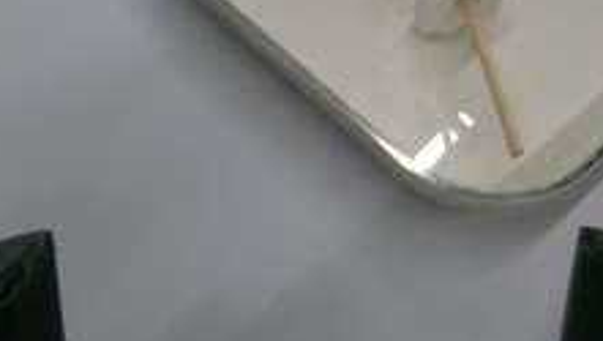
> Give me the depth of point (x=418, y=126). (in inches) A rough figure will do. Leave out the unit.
7
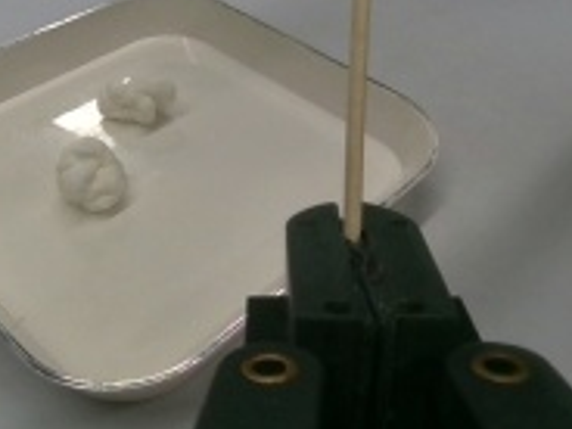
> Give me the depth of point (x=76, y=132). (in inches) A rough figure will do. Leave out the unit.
9
